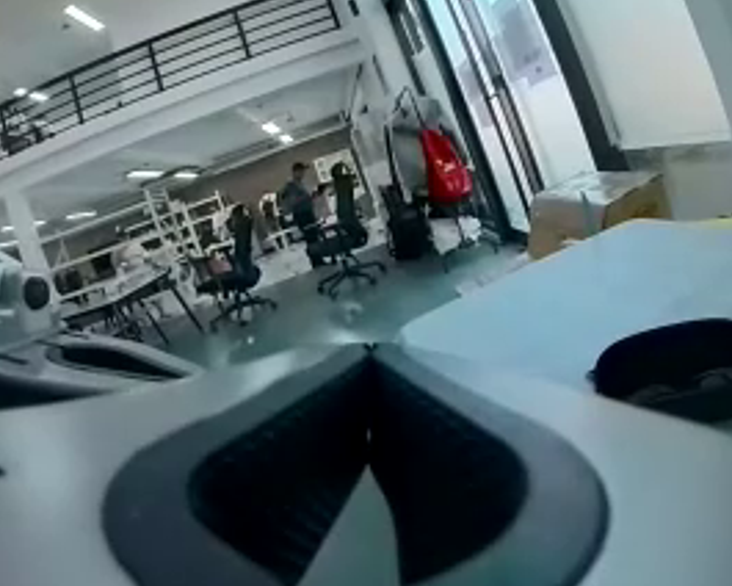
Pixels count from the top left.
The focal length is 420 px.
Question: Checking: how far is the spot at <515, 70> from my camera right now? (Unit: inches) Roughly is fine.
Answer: about 82 inches

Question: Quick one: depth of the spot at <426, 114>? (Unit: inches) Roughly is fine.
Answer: about 126 inches

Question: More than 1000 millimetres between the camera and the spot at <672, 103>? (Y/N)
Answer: Y

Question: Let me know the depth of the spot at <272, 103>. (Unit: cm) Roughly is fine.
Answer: about 435 centimetres

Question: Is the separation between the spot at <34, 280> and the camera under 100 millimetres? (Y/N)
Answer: N

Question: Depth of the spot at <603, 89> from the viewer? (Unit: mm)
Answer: about 1537 millimetres

